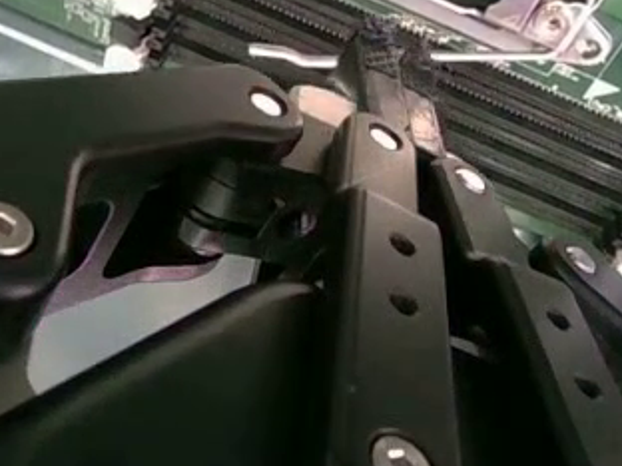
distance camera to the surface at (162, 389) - 7.1 centimetres
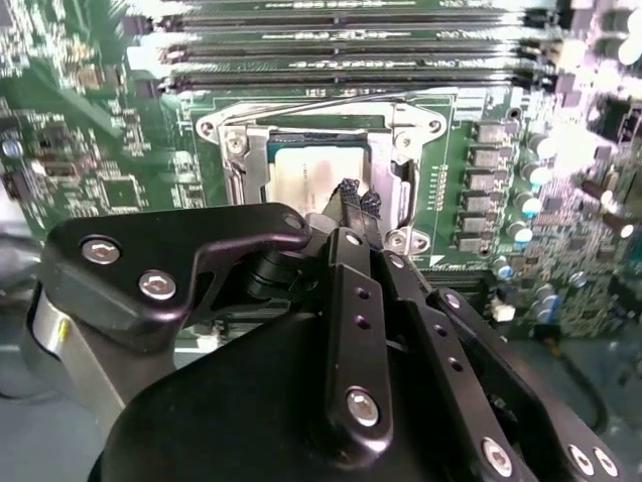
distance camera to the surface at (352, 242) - 11.9 centimetres
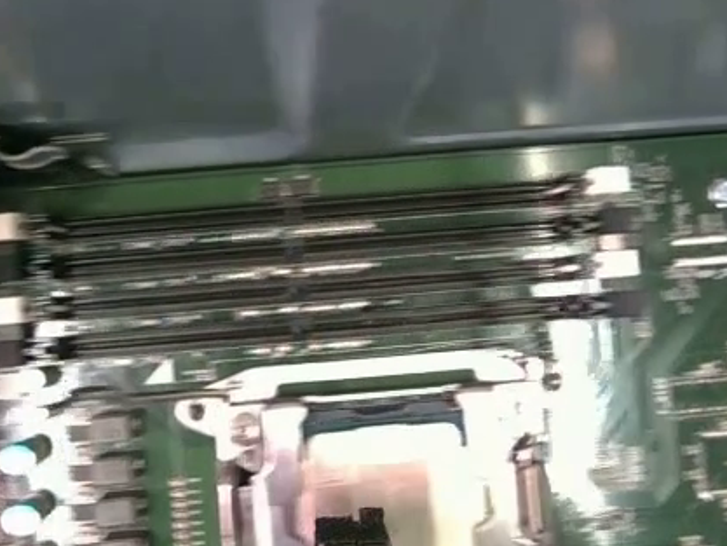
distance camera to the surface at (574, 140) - 18.9 centimetres
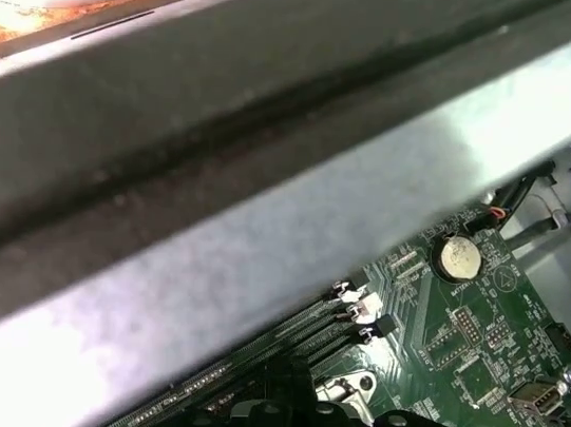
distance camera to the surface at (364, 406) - 16.6 centimetres
